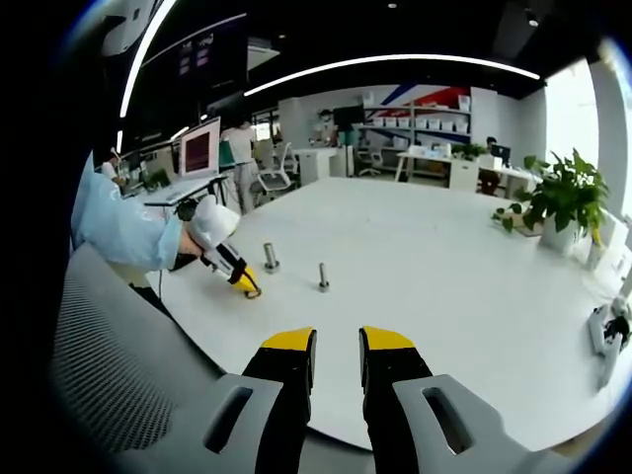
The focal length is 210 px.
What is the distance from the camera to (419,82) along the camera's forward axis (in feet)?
12.97

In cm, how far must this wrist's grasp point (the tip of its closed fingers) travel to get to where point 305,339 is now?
4.4

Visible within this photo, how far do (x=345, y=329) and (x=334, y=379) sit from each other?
0.300 ft

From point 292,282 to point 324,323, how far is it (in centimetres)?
12.9

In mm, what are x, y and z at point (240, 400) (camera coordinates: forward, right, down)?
(51, -31, 58)

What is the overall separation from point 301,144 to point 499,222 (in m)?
6.08

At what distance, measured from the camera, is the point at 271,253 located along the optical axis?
440mm

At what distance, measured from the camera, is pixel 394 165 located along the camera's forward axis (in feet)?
15.49

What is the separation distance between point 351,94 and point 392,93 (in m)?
1.18

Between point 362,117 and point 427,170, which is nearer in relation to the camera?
point 362,117

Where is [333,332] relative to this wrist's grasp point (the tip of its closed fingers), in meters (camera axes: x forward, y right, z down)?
(0.176, -0.006, 0.097)

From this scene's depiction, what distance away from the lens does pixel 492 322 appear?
0.856 feet

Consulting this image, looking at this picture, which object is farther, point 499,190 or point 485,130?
point 485,130

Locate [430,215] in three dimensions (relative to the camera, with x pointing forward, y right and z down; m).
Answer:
(0.691, 0.361, -0.072)

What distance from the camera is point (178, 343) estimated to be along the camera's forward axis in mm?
263

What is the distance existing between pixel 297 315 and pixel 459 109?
5503mm

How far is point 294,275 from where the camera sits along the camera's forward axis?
444mm

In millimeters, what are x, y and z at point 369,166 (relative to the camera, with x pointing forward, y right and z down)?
(4965, 1000, -1734)

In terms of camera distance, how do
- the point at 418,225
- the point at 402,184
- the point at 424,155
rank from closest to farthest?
the point at 418,225
the point at 402,184
the point at 424,155

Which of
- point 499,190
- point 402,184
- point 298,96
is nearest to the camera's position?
point 402,184

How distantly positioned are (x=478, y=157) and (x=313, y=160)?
8.956 feet

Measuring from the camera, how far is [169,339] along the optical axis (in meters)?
0.26

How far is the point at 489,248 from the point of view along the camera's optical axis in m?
0.47

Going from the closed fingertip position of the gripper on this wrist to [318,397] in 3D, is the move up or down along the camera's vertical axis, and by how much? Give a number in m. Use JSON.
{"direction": "down", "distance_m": 0.149}

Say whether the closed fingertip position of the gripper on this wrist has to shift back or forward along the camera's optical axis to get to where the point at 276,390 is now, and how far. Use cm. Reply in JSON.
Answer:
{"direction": "back", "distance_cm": 7.4}

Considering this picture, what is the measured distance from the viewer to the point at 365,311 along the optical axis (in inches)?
13.31

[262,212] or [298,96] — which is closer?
[262,212]
